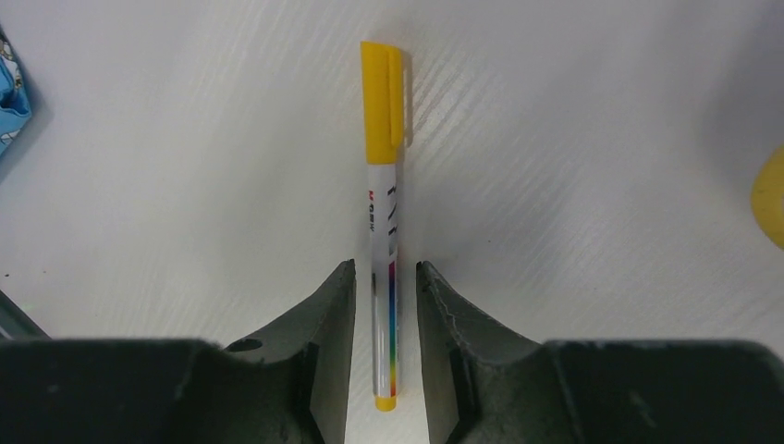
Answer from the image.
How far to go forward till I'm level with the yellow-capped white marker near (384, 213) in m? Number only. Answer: 0.012
